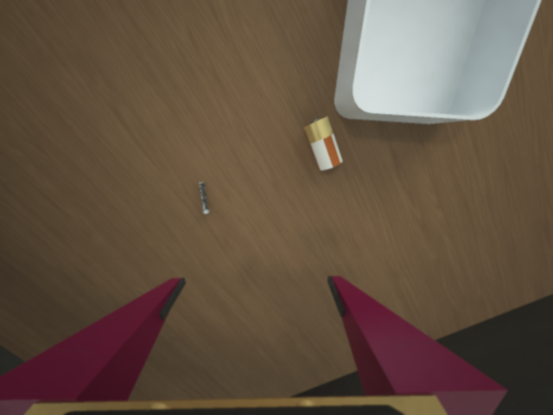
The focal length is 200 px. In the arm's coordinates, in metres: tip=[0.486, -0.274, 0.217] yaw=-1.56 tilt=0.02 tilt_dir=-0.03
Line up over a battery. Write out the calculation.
Battery: at (323, 143)
Spot straight below the gripper: (265, 202)
Error right in the picture ≈ 0.062 m
Error up in the picture ≈ 0.070 m
Picture right, in the arm's axes = (cos(yaw), sin(yaw)) = (cos(-1.56), sin(-1.56)) = (0.011, -1.000)
Picture up, in the arm's axes = (-sin(yaw), cos(yaw)) = (1.000, 0.011)
Move = error right × picture right + error up × picture up = 0.062 × (0.011, -1.000) + 0.070 × (1.000, 0.011) = (0.071, -0.061) m
Target = tip + move = (0.486, -0.274) + (0.071, -0.061) = (0.557, -0.335) m
Length of the move = √(0.071² + (-0.061)²) = 0.094 m
Already lined up (within 0.02 m)? 0.094 ≥ 0.02, so no
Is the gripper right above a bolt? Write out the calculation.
Bolt: at (204, 198)
Spot straight below the gripper: (265, 202)
Error right in the picture ≈ -0.074 m
Error up in the picture ≈ 0.007 m
Picture right, in the arm's axes = (cos(yaw), sin(yaw)) = (cos(-1.56), sin(-1.56)) = (0.011, -1.000)
Picture up, in the arm's axes = (-sin(yaw), cos(yaw)) = (1.000, 0.011)
Move = error right × picture right + error up × picture up = -0.074 × (0.011, -1.000) + 0.007 × (1.000, 0.011) = (0.006, 0.074) m
Target = tip + move = (0.486, -0.274) + (0.006, 0.074) = (0.492, -0.200) m
Length of the move = √(0.006² + 0.074²) = 0.074 m
Lined up (within 0.02 m)? 0.074 ≥ 0.02, so no
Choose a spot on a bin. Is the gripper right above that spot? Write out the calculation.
Bin: at (429, 58)
Spot straight below the gripper: (265, 202)
Error right in the picture ≈ 0.169 m
Error up in the picture ≈ 0.151 m
Picture right, in the arm's axes = (cos(yaw), sin(yaw)) = (cos(-1.56), sin(-1.56)) = (0.011, -1.000)
Picture up, in the arm's axes = (-sin(yaw), cos(yaw)) = (1.000, 0.011)
Move = error right × picture right + error up × picture up = 0.169 × (0.011, -1.000) + 0.151 × (1.000, 0.011) = (0.153, -0.167) m
Target = tip + move = (0.486, -0.274) + (0.153, -0.167) = (0.639, -0.441) m
Length of the move = √(0.153² + (-0.167)²) = 0.226 m
Lined up (within 0.02 m)? 0.226 ≥ 0.02, so no
